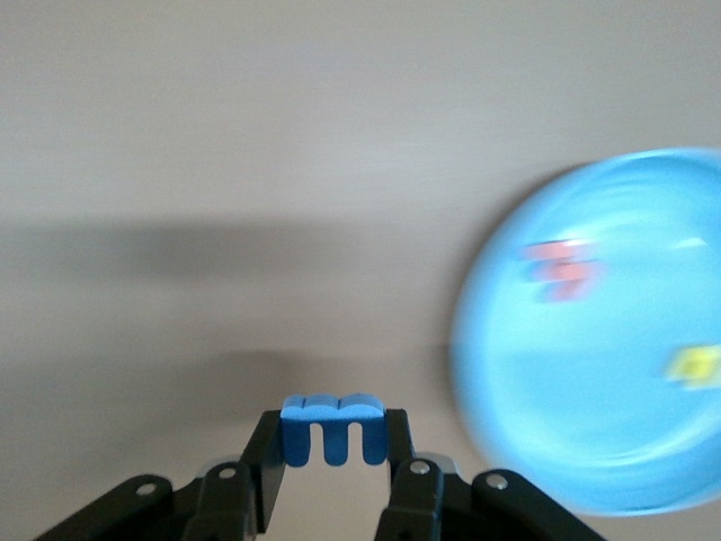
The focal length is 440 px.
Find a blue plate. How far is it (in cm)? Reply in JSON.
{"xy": [587, 340], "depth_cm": 24.1}
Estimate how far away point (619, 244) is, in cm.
23.4
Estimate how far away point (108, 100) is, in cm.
20.9
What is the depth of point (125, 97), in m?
0.210
